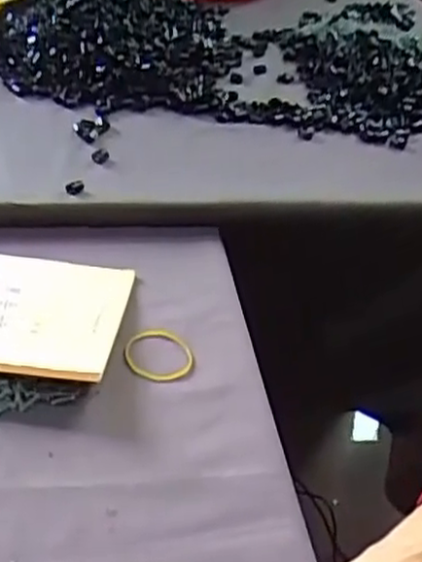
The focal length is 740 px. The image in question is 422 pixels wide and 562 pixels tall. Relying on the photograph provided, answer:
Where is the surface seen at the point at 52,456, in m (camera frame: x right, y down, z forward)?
(-0.093, 0.102, 0.418)

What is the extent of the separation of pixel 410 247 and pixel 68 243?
0.999 ft

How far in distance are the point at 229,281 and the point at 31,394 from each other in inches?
7.57

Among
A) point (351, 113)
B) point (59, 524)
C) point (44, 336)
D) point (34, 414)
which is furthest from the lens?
point (351, 113)

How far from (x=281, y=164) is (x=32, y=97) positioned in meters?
0.281

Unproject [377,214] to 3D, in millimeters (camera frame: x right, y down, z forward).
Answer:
(144, -56, 663)

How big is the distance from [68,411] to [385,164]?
455mm

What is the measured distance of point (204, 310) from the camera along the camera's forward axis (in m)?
0.548

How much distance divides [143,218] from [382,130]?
29.7 cm

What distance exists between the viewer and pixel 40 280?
0.548 metres

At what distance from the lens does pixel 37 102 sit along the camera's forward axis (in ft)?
2.634

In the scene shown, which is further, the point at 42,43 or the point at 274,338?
the point at 42,43

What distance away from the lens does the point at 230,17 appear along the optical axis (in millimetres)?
1103

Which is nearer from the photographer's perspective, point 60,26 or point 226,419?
point 226,419

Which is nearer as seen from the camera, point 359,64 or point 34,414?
point 34,414

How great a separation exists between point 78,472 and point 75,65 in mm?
555

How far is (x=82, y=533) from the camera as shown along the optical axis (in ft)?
1.229

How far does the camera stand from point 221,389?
48.1 cm

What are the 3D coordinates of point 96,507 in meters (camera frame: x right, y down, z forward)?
(-0.062, 0.123, 0.388)

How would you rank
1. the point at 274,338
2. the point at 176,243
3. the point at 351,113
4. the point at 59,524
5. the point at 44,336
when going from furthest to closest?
the point at 351,113
the point at 274,338
the point at 176,243
the point at 44,336
the point at 59,524

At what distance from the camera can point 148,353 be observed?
0.502 m

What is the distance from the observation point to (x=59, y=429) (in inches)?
17.15

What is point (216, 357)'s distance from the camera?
1.659 ft
